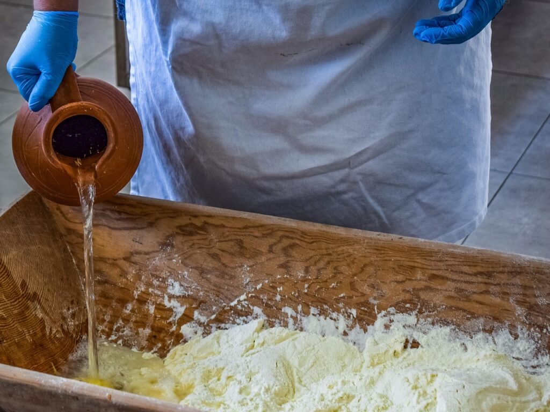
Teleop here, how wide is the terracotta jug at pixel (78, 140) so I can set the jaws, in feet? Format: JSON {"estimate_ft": 0.6}
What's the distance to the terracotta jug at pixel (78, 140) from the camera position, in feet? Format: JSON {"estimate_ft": 4.9}
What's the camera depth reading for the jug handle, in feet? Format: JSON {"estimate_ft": 4.9}
